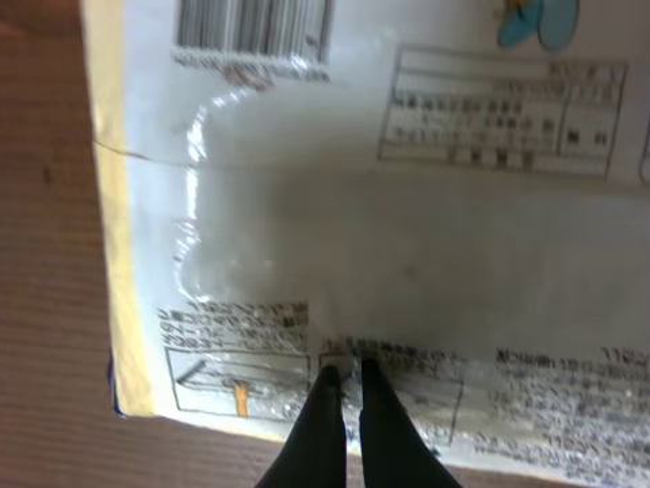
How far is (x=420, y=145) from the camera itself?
0.086m

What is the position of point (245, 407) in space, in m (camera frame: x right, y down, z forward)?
(-0.018, 0.038, 0.102)

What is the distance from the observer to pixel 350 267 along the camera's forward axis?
9.2 cm

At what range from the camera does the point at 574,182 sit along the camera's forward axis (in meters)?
0.082

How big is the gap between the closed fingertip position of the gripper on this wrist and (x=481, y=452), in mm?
34

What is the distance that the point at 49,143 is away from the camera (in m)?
0.123

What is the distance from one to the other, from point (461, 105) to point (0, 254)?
0.442 feet

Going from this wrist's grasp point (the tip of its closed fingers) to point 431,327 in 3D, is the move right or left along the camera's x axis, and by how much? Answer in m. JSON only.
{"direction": "right", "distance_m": 0.019}

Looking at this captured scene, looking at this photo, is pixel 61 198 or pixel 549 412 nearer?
pixel 549 412

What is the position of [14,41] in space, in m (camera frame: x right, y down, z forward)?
(-0.083, -0.054, 0.119)

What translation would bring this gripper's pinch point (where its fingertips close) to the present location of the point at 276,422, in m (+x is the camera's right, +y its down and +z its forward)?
(-0.014, 0.007, 0.007)

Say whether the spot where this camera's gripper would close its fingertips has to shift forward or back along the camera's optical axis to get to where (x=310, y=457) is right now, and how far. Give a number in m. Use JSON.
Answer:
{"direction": "back", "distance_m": 0.035}

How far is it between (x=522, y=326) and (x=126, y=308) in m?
0.086

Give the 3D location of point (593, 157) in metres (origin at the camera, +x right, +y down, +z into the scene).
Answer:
(0.051, -0.016, 0.081)

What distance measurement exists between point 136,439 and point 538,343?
0.121m

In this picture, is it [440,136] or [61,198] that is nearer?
[440,136]

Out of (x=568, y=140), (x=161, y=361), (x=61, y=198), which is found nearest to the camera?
(x=568, y=140)

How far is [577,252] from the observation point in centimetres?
8.4

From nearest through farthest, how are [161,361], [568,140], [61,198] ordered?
[568,140] < [161,361] < [61,198]

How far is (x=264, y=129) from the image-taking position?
0.089 meters

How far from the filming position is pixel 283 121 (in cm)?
8.8

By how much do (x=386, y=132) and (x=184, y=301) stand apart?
0.056 meters

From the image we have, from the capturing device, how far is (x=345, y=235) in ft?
0.299

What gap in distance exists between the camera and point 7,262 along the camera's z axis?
0.434 feet

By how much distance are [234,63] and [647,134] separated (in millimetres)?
79

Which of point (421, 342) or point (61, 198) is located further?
point (61, 198)

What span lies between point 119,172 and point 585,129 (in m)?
0.093
